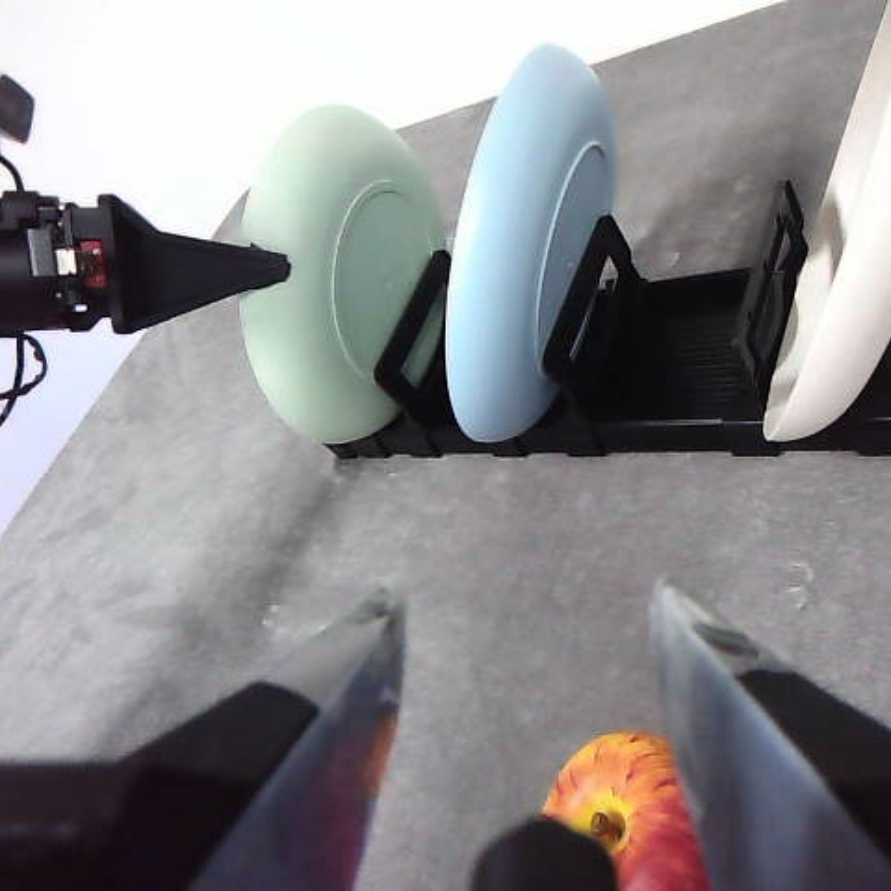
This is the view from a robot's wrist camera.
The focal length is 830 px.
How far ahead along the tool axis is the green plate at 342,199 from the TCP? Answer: 35.9 centimeters.
